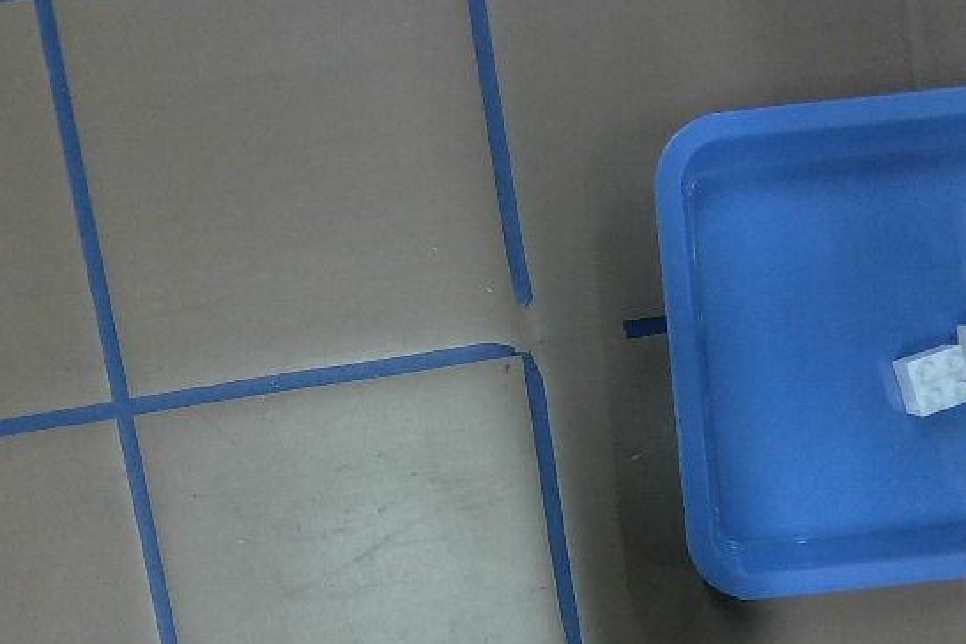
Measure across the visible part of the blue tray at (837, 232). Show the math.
Physical span ≈ 26.7 cm
Edges: (875, 97), (919, 582)
Apparent span = sqrt((919 - 875)^2 + (582 - 97)^2) = 487 px
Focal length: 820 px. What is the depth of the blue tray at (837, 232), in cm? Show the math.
Depth = focal length * physical span / apparent span = 820 * 26.7 / 487 = 45.0 cm
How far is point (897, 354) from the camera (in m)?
0.477
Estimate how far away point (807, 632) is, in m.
0.492
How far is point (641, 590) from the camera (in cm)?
49.0
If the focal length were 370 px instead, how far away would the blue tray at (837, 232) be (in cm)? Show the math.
Depth = focal length * physical span / apparent span = 370 * 26.7 / 487 = 20.3 cm
